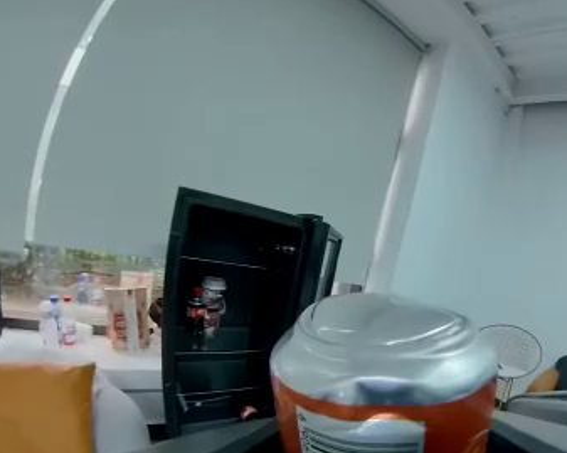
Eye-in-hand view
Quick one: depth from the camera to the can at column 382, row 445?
Somewhere near 0.047 meters.
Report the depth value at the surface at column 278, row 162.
The surface at column 278, row 162 sits about 1.319 meters away.
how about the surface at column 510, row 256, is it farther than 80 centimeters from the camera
yes
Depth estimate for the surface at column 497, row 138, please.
Roughly 1.692 meters from the viewpoint.
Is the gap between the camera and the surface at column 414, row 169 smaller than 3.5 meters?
yes
